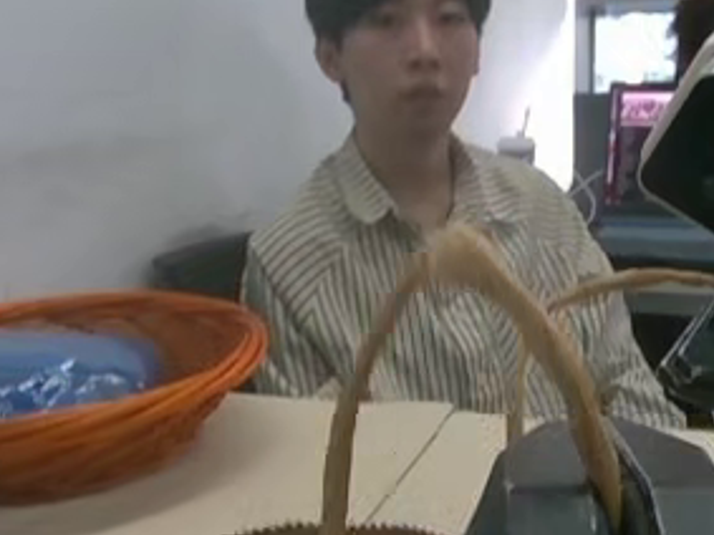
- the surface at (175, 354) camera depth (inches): 33
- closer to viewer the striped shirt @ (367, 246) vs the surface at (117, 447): surface at (117, 447)
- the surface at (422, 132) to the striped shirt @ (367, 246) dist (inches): 5
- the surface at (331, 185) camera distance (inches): 42
